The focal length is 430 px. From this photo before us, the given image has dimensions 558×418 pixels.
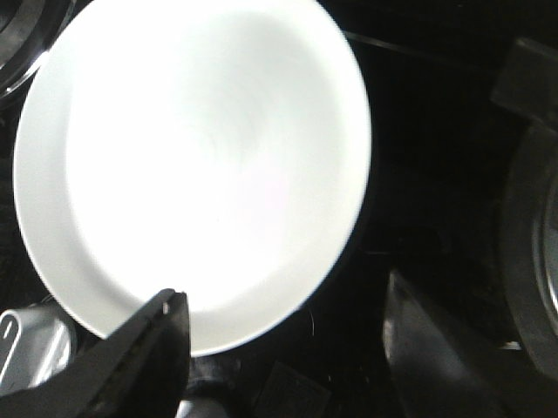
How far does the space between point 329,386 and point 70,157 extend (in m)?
0.183

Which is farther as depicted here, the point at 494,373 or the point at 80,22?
the point at 80,22

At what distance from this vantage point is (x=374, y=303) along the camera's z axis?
0.632 feet

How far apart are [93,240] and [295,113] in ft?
0.422

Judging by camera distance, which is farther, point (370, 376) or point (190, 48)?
point (190, 48)

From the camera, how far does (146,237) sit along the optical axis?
0.228m

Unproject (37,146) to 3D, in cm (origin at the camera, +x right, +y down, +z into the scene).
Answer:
(-13.1, -2.9, 23.8)

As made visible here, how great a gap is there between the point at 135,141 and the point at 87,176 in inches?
1.35

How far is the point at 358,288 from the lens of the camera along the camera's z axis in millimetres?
195

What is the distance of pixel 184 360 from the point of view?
0.115m

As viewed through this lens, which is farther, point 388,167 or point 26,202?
point 26,202

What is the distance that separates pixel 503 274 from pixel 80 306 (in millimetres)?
194

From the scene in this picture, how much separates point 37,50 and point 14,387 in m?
0.188

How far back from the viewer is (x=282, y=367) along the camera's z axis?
20.1cm

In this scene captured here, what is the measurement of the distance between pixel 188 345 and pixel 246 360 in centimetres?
9.4

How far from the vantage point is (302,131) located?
204 mm

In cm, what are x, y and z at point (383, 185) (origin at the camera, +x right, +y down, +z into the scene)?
(4.9, -0.6, 19.8)

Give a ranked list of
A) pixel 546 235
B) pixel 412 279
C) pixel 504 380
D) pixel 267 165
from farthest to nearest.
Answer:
1. pixel 267 165
2. pixel 412 279
3. pixel 546 235
4. pixel 504 380

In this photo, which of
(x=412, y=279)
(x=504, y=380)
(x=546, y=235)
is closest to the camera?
(x=504, y=380)

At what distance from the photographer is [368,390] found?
7.46 inches

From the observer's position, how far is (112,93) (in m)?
0.242

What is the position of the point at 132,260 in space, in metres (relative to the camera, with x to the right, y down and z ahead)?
(-0.076, 0.033, 0.228)

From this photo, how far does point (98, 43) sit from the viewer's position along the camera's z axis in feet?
0.774
